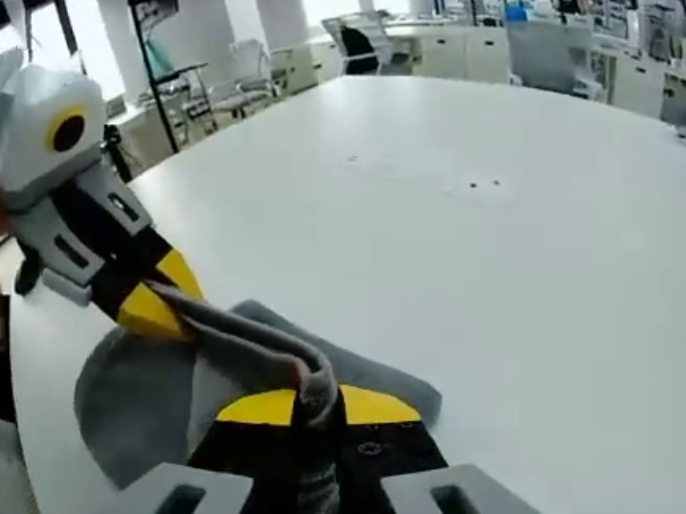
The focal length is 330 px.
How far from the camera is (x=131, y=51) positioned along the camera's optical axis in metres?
3.248

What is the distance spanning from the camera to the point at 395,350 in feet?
0.799

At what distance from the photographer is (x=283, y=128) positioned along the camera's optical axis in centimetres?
70.4

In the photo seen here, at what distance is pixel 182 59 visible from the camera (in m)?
3.596

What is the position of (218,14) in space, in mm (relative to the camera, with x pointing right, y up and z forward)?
(-1739, 3543, 3659)

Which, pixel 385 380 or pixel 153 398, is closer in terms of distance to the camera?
pixel 153 398

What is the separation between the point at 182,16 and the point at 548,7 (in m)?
4.530

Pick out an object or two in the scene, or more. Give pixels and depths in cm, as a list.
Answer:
- towel (144,401): 15.8 cm
- table (499,235): 31.9 cm

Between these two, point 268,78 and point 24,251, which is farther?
point 268,78

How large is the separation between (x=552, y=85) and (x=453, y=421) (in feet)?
7.420

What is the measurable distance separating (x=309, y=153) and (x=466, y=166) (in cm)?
26.6

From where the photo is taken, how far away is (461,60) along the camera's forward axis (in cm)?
216.6

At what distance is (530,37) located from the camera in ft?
5.144

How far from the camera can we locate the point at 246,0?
125.70 inches

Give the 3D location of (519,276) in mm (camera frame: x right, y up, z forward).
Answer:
(162, -19, 274)

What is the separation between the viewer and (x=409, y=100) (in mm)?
725

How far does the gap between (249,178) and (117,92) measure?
457.5 cm

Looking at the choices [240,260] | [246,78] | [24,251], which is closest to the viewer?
[24,251]
